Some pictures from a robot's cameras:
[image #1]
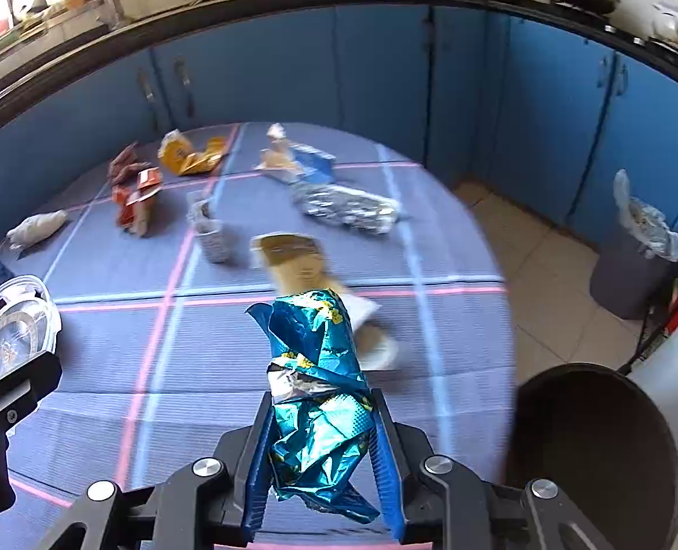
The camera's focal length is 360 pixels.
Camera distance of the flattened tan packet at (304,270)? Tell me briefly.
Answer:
Roughly 19.6 cm from the viewpoint.
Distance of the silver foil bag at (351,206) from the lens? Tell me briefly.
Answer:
It's about 24.9 cm away.
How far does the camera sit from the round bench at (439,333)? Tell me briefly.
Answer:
Depth: 20.2 cm.
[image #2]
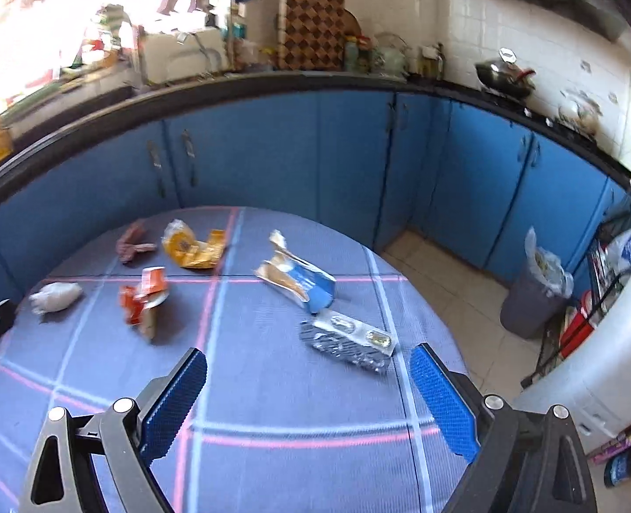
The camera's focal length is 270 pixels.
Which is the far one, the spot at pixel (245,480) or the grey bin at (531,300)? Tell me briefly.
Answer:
The grey bin at (531,300) is the farther one.
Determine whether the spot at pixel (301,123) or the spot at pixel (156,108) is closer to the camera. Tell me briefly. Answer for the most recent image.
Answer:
The spot at pixel (156,108) sits closer.
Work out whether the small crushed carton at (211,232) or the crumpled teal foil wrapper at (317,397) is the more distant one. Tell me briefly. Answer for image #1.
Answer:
The small crushed carton is further.
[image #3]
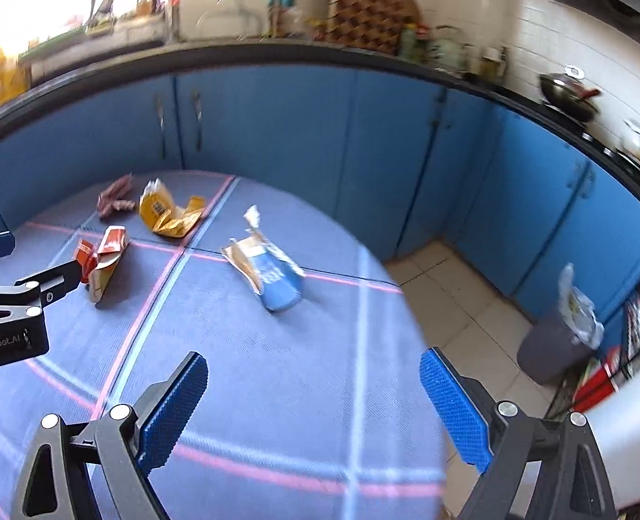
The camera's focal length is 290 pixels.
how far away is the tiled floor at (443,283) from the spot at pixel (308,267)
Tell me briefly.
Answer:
My estimate is 104.4 cm.
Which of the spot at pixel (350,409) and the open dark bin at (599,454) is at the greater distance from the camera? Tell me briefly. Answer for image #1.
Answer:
The open dark bin at (599,454) is further.
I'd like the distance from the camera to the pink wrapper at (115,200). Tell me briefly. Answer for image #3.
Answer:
28.6 cm or so.
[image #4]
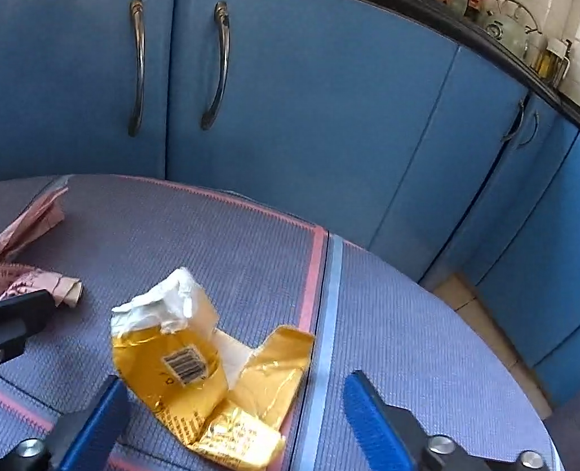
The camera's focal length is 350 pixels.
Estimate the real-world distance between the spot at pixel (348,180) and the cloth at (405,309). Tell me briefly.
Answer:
About 30.7 cm apart.
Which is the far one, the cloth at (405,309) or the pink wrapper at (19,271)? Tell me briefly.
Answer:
My answer is the cloth.
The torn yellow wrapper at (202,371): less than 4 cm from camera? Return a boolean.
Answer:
False
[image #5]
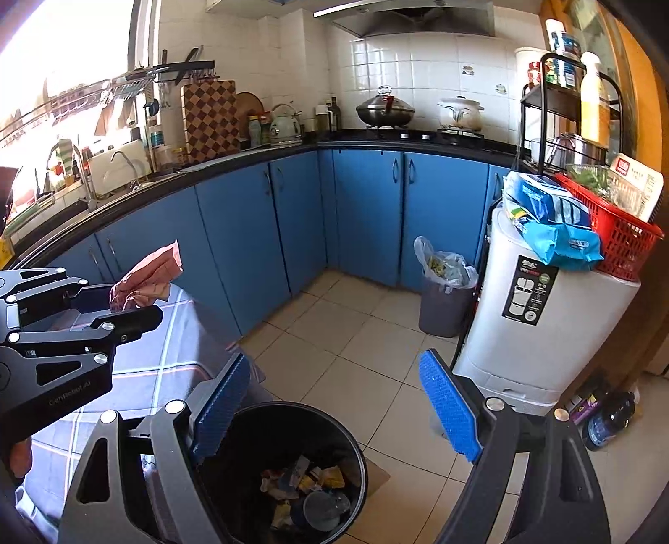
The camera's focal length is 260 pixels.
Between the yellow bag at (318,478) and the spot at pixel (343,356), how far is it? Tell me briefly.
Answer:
They're about 68.3 cm apart.
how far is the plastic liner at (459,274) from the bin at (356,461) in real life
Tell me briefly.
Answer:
The distance is about 87.4 cm.
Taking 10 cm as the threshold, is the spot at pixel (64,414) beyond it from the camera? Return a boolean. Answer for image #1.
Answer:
True
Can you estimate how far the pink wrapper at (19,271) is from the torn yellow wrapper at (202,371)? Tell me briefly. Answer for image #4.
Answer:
That's roughly 9.3 cm.
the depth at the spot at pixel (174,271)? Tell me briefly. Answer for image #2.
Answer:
Roughly 28.1 cm.
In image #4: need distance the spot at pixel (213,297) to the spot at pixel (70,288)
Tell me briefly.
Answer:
Estimated: 6.4 cm.
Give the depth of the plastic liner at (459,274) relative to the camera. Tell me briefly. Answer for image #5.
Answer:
It's 95.6 cm away.
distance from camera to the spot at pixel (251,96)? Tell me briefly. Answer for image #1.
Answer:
The spot at pixel (251,96) sits about 58.7 cm away.
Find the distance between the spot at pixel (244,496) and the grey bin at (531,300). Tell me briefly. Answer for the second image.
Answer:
roughly 110.5 cm
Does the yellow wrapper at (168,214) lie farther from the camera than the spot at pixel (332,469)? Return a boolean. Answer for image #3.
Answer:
True
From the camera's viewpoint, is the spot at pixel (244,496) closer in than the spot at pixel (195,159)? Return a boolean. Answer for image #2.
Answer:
True
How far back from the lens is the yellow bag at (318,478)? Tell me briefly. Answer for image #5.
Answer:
It's 37.5 cm away.
